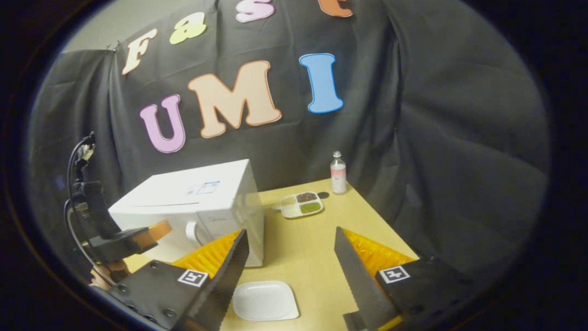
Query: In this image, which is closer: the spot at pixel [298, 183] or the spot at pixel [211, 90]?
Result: spot at pixel [211, 90]
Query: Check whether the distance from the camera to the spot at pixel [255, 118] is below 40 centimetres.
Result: No
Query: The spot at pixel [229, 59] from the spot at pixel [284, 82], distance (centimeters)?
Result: 26.9
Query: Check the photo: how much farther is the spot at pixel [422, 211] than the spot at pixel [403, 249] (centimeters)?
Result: 35.5
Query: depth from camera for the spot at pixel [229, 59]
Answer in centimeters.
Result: 57.5
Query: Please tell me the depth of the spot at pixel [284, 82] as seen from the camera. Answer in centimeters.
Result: 64.1
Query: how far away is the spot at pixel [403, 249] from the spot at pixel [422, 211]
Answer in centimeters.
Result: 52.1
